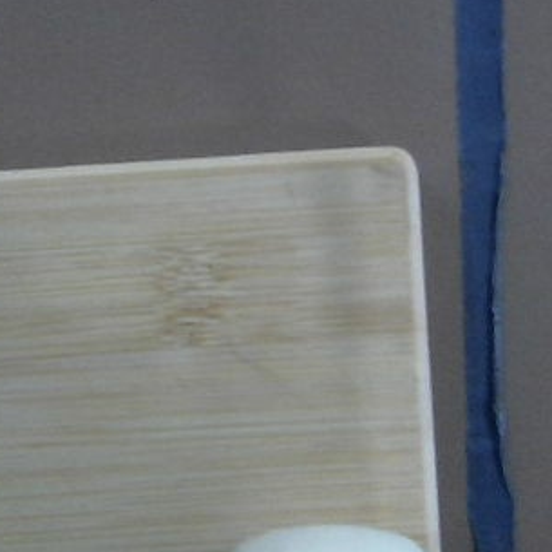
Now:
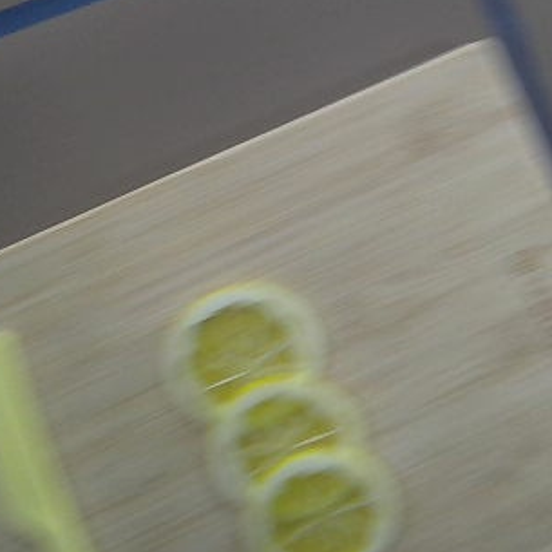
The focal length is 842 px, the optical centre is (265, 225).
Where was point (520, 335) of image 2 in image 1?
out of view
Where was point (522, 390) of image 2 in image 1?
out of view
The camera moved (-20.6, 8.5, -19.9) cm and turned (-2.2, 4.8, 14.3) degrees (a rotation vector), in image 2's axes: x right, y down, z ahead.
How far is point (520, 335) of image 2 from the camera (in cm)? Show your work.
In image 1: out of view, so can't triangulate
Estimated depth ≈ 35.3 cm
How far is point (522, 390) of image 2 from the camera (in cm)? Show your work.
In image 1: out of view, so can't triangulate
Estimated depth ≈ 35.2 cm
